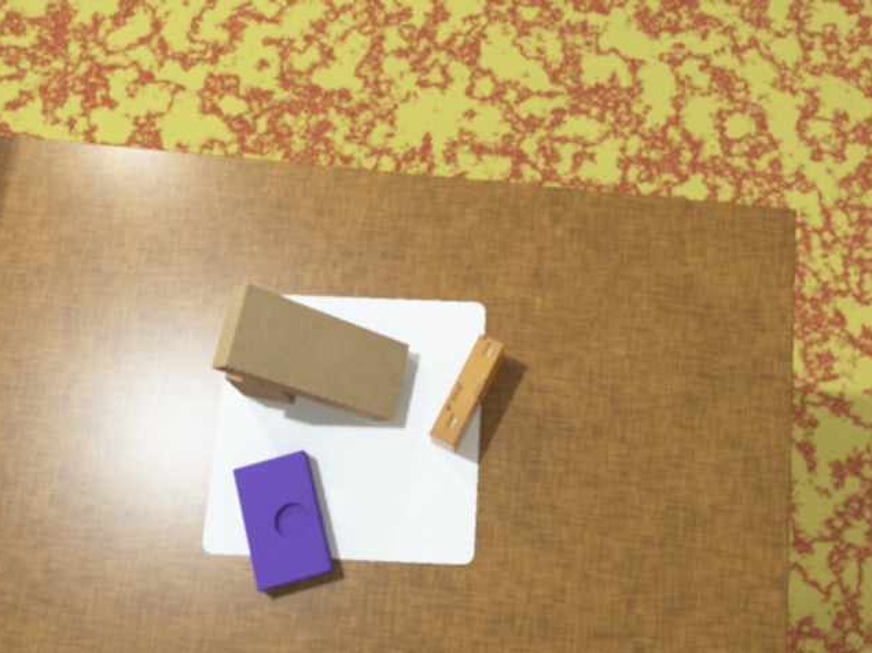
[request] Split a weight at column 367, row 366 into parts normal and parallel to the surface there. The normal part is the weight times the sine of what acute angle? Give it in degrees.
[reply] about 50 deg
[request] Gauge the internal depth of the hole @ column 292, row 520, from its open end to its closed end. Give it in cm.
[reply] about 0.8 centimetres
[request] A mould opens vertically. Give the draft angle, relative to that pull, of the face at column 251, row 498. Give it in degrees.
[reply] about 90 deg
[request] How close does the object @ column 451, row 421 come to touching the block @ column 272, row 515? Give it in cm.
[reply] about 13.8 centimetres
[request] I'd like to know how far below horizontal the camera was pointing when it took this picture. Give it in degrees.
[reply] about 73 deg
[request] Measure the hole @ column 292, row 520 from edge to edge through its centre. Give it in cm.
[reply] about 3.9 centimetres
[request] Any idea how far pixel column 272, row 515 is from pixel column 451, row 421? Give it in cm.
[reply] about 21.8 centimetres
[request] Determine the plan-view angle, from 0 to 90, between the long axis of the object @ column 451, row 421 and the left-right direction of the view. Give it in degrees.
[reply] about 63 deg
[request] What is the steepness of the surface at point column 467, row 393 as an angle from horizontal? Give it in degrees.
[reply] about 1 deg
